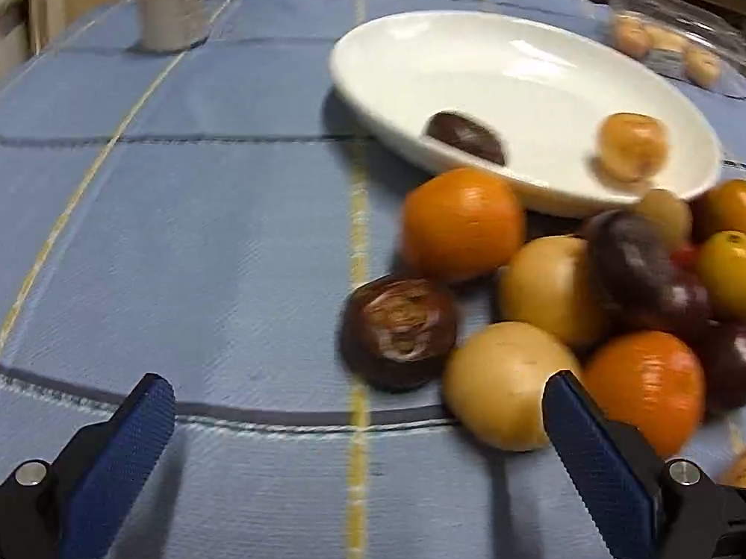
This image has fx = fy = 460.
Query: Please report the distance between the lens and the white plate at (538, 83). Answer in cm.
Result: about 32.1 cm
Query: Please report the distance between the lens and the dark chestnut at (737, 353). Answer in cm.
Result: about 12.7 cm
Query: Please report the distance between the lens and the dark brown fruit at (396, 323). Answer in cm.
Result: about 15.0 cm
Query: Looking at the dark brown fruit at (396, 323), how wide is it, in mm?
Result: about 39 mm
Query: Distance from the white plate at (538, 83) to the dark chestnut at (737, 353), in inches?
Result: about 10.1 in
